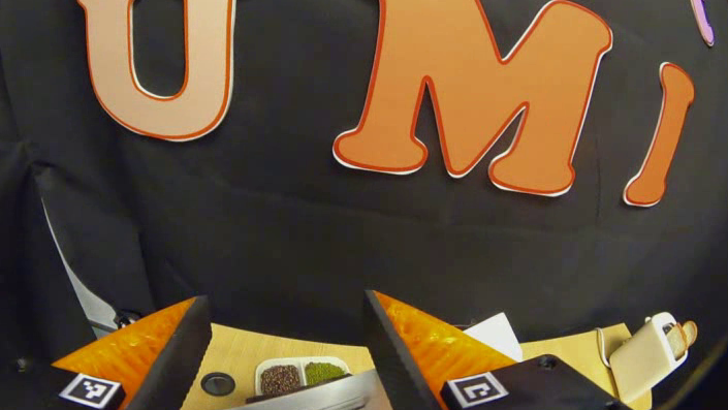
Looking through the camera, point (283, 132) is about 0.396 meters away.
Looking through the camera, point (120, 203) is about 0.544 meters away.
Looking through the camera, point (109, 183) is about 0.506 meters away.
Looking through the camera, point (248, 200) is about 0.460 meters away.
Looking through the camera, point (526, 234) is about 0.488 meters away.
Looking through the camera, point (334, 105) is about 0.374 meters away.
